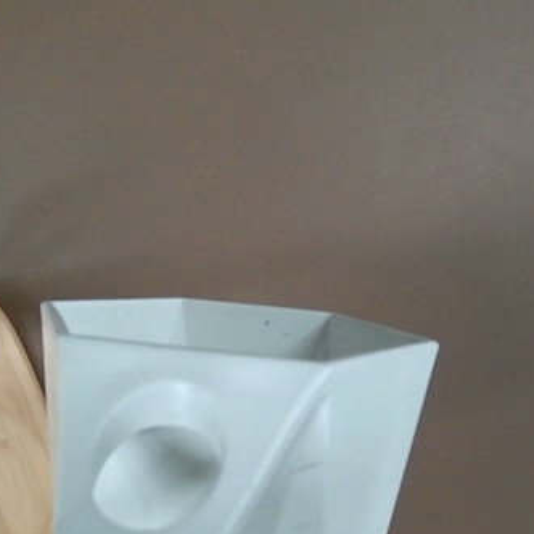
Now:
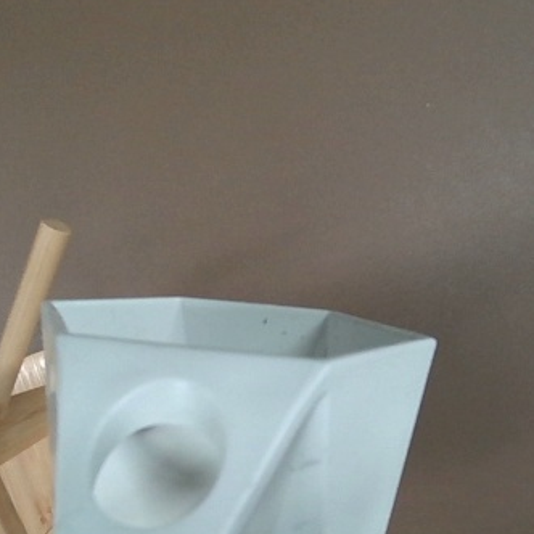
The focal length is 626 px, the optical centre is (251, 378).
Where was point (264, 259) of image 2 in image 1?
[87, 194]
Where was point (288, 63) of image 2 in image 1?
[106, 9]
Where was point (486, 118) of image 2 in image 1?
[292, 65]
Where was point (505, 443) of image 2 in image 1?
hidden
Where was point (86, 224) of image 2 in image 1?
out of view
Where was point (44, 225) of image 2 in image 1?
out of view
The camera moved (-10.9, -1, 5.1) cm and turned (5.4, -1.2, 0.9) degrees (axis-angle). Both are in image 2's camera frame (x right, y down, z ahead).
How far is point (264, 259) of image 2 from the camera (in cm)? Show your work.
In image 1: (87, 194)
Lens distortion: small
Corrected for the turn = (87, 194) rotated by (-5.4, 1.2, -0.9) degrees = (102, 260)
Disparity in x = 102 - 264 = -162 px
Pixels from centre = 102 - 251 = -149 px
Depth = (focal length * move right - pixels from centre * move ahead) / disparity = (626 * (-10.9) - (-149) * 5.1) / (-162) = (-6823.4 - (-759.9)) / (-162) = -6063.5 / (-162) = 37.4 cm
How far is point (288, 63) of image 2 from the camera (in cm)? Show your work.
In image 1: (106, 9)
Lens distortion: small
Corrected for the turn = (106, 9) rotated by (-5.4, 1.2, -0.9) degrees = (121, 88)
Disparity in x = 121 - 288 = -167 px
Pixels from centre = 121 - 251 = -130 px
Depth = (focal length * move right - pixels from centre * move ahead) / disparity = (626 * (-10.9) - (-130) * 5.1) / (-167) = (-6823.4 - (-663)) / (-167) = -6160.4 / (-167) = 36.9 cm
